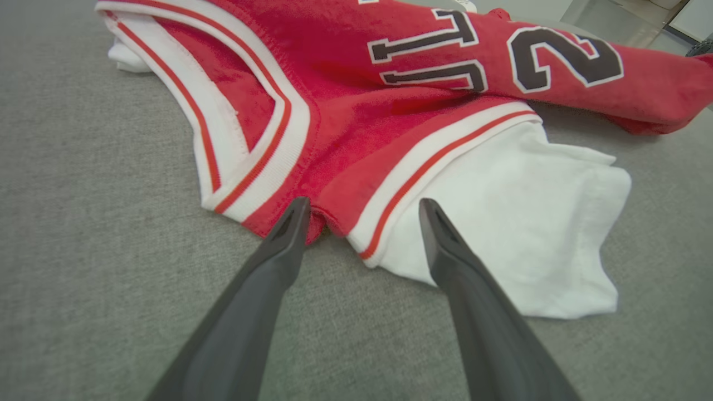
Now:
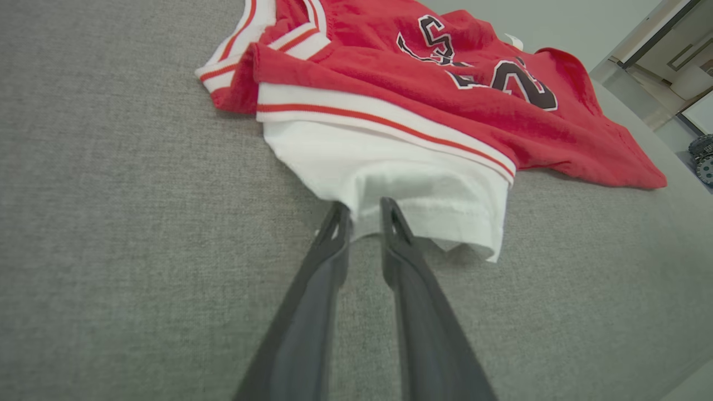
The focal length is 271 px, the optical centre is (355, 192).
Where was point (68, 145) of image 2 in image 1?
out of view
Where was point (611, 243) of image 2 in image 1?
[650, 297]
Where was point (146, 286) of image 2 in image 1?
out of view
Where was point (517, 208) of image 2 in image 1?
hidden
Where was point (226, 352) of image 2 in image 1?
out of view
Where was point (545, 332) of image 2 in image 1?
out of view
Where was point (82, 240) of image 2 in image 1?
out of view
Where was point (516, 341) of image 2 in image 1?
out of view
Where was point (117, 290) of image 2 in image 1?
out of view
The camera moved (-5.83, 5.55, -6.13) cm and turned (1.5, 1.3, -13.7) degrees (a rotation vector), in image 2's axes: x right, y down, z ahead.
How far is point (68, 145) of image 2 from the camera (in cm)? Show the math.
Match in image 1: out of view, so can't triangulate
Depth ~ 10.3 cm
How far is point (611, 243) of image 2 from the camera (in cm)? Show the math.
Match in image 1: (650, 297)
Lens distortion: too large to triangulate
Depth ~ 19.6 cm
